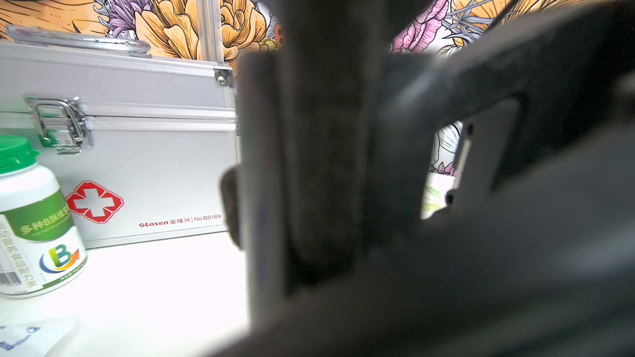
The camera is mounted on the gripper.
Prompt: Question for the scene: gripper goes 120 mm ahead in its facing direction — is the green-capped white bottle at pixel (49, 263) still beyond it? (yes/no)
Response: no

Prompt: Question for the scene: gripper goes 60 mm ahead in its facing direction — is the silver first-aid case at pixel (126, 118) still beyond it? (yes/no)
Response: yes

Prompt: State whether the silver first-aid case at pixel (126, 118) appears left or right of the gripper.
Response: The answer is left.

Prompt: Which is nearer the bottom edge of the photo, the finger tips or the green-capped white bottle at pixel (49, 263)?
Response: The finger tips are closer to the bottom edge than the green-capped white bottle at pixel (49, 263).

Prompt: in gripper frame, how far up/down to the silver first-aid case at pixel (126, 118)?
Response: For the arm to point straight at the silver first-aid case at pixel (126, 118), its up/down shift in the end effector's frame is 53 mm up.

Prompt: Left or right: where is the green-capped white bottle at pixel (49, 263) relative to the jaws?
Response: The green-capped white bottle at pixel (49, 263)? left.

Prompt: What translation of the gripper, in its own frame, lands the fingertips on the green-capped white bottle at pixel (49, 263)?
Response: Shift 215 mm to the left, 38 mm down and 77 mm forward.

